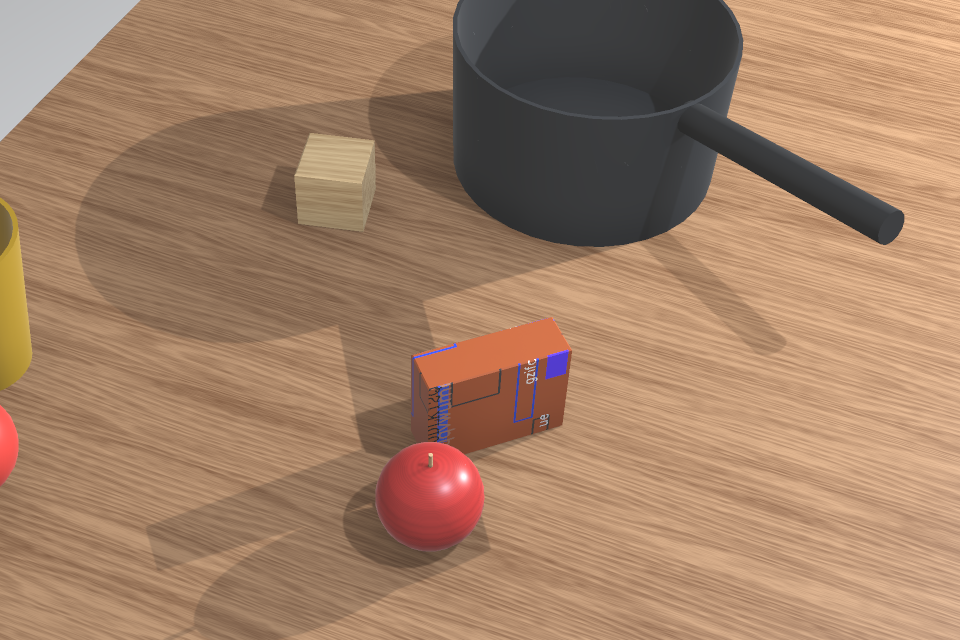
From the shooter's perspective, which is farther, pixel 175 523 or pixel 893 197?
pixel 893 197

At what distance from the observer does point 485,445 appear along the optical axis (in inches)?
32.31

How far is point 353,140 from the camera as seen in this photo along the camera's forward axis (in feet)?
3.10

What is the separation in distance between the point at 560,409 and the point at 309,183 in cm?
24.2

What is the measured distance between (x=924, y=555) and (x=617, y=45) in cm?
46.5

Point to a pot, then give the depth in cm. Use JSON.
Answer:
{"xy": [606, 156], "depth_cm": 88.7}

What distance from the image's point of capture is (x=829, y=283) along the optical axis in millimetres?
933

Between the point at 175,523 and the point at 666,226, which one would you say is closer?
the point at 175,523

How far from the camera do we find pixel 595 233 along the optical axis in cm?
93.9

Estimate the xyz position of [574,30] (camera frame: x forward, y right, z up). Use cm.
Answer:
(104.5, 7.3, 22.4)

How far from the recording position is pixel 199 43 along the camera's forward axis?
109.5 centimetres

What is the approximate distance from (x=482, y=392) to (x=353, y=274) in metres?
0.18

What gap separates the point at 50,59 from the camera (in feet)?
7.07

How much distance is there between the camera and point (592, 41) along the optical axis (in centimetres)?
105.2

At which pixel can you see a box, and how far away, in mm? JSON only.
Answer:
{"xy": [491, 387], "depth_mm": 782}

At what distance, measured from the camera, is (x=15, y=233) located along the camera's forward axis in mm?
783

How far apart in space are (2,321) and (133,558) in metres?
0.16

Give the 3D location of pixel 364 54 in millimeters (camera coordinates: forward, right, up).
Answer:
(1093, -93, 214)
